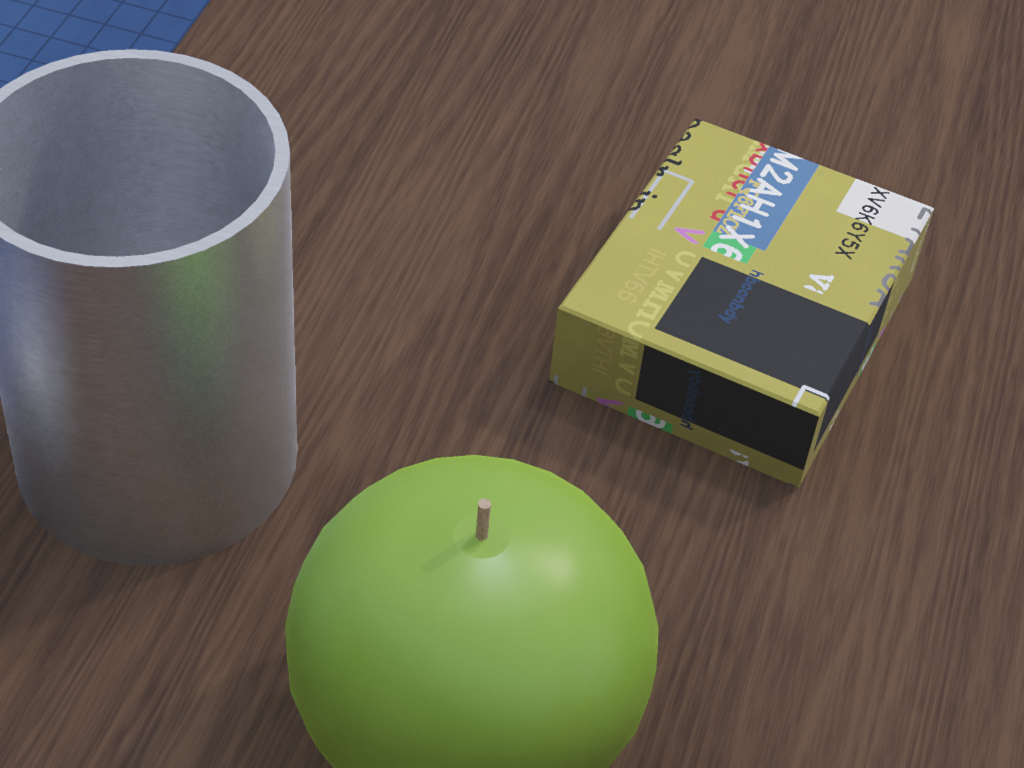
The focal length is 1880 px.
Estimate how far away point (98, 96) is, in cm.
42.7
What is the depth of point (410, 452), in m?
0.480
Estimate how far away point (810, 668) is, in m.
0.444
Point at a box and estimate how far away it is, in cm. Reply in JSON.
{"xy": [740, 299], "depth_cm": 48.3}
